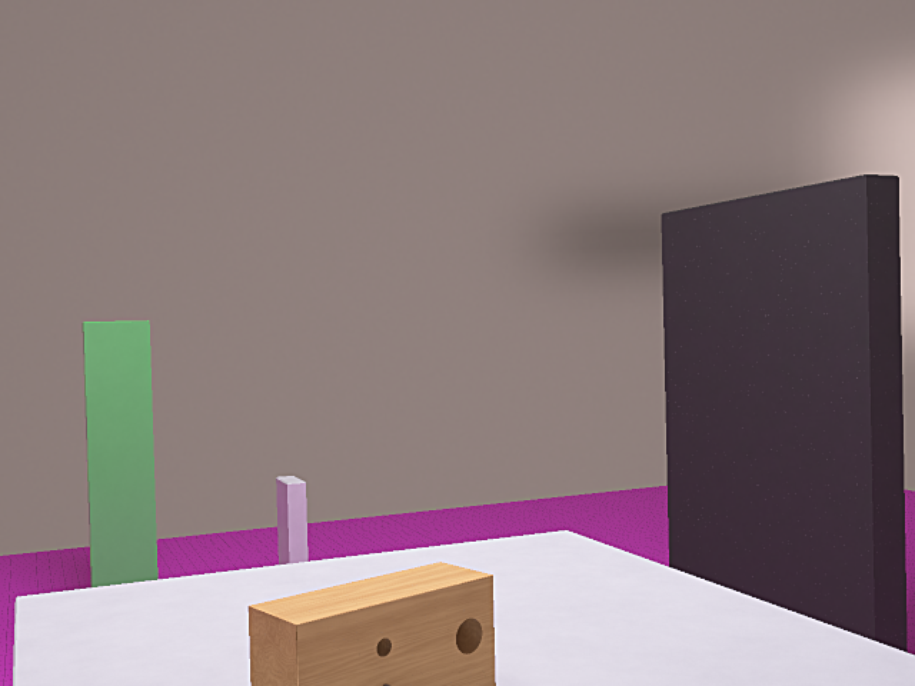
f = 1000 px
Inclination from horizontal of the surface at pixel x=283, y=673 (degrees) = 90°
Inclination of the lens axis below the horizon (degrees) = 1°
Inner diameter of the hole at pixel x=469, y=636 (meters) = 0.029 meters
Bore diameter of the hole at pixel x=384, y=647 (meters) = 0.014 meters
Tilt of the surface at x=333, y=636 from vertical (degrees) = 0°
